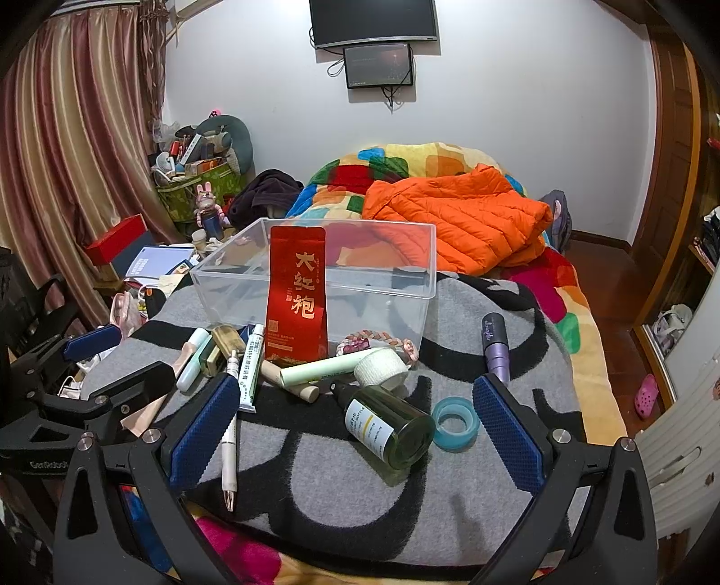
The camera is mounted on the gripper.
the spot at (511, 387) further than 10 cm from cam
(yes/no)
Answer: yes
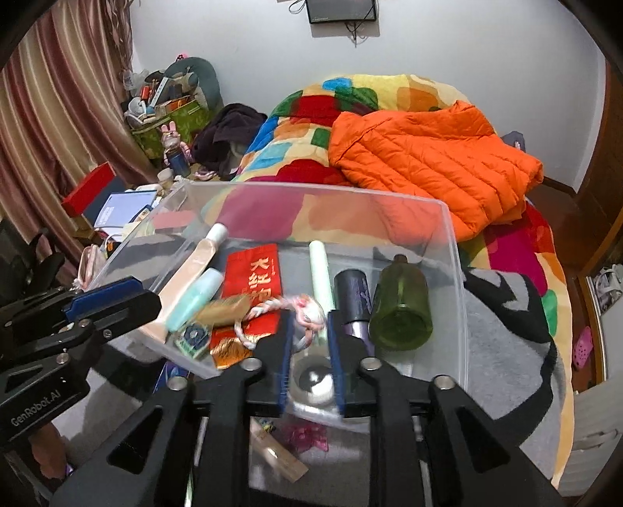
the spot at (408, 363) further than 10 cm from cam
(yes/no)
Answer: yes
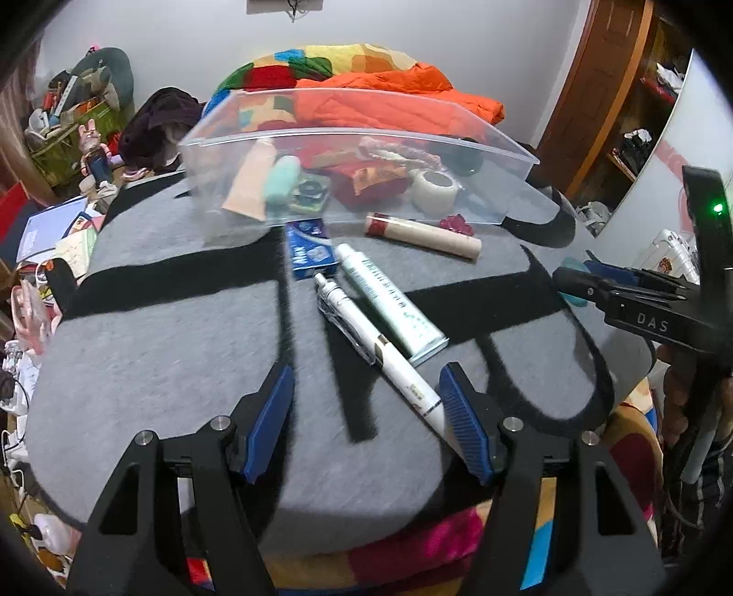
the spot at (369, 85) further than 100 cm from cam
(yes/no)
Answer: no
